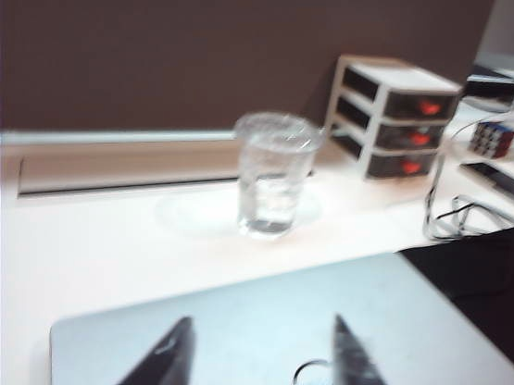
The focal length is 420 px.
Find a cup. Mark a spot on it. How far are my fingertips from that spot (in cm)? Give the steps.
Where the fingertips would meet: pixel (263, 332), depth ≈ 9.5 cm
Cup: pixel (281, 142), depth ≈ 41.7 cm
Forward = object depth − fingertip depth = 41.7 − 9.5 = 32.2 cm
Right of the fingertips ≈ -1.4 cm
Down from the fingertips ≈ -6.0 cm
Straight-line distance = √(forward² + right² + down²) = √(32.2² + (-1.4)² + (-6.0)²) = 32.8 cm
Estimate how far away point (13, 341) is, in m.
0.299
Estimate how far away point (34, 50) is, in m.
0.508
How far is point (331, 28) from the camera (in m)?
0.664
